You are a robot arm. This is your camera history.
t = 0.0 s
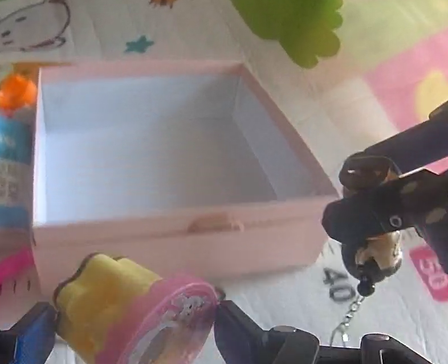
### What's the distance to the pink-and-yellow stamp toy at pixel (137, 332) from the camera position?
~4.3 in.

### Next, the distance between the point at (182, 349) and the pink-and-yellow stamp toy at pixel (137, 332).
~0.9 in.

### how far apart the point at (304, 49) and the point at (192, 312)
~18.1 in.

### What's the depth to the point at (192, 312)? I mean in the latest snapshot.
~4.8 in.

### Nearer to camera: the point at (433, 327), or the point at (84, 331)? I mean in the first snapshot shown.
The point at (84, 331).

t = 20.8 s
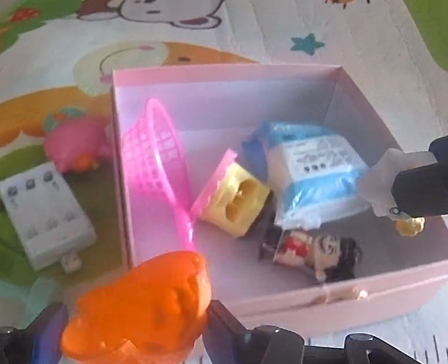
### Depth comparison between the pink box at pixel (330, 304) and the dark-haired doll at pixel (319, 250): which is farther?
The dark-haired doll.

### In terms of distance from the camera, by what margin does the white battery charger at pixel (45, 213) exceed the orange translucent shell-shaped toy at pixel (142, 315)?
~5.9 in.

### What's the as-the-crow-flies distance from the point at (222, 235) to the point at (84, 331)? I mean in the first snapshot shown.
~5.9 in.

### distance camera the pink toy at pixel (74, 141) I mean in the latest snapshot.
~12.0 in.

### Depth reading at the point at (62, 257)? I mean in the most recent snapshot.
~10.3 in.

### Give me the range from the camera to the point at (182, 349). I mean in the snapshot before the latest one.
~5.0 in.

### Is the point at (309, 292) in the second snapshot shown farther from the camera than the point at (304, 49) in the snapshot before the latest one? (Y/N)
N.

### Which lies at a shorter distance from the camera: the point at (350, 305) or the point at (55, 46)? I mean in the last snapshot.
The point at (350, 305).

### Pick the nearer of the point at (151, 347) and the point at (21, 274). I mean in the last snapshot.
The point at (151, 347).

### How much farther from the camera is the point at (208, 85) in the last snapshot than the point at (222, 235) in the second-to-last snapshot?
3.0 in.

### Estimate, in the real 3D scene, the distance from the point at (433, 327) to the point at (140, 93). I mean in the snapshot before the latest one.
~12.9 in.

